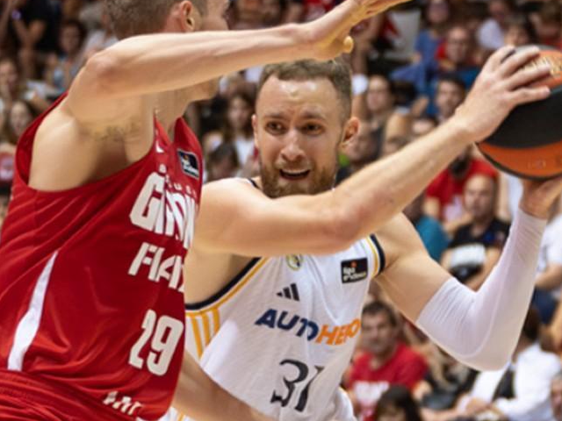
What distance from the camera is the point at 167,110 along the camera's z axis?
467cm

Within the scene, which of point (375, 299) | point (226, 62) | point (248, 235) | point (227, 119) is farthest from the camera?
point (227, 119)

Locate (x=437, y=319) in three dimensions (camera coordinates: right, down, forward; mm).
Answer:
(499, 349, 5155)

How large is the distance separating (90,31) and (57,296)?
11938 mm

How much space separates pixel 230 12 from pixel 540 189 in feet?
34.9

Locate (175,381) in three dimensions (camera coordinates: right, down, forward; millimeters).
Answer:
(-306, 494, 4642)

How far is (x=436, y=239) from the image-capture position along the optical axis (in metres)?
11.4

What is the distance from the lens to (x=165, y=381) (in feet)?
15.1

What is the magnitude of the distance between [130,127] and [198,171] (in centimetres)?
52

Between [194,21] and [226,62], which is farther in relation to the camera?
[194,21]

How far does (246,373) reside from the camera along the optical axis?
5.17 m

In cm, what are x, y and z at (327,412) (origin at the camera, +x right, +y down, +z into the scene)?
(15, 66, 528)

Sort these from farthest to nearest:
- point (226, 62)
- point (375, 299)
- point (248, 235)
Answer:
point (375, 299)
point (248, 235)
point (226, 62)

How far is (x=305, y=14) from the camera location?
14.7m

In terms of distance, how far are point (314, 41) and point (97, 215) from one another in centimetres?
92

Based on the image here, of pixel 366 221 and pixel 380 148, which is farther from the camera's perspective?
pixel 380 148

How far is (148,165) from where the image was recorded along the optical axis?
14.5 ft

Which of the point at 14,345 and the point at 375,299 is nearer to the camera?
the point at 14,345

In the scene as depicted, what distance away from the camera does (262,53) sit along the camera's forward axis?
12.4ft

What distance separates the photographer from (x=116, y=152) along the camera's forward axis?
4.34 meters

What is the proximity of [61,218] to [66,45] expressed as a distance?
11.5 meters

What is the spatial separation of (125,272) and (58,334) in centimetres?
25

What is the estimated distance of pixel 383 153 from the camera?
12.1 meters
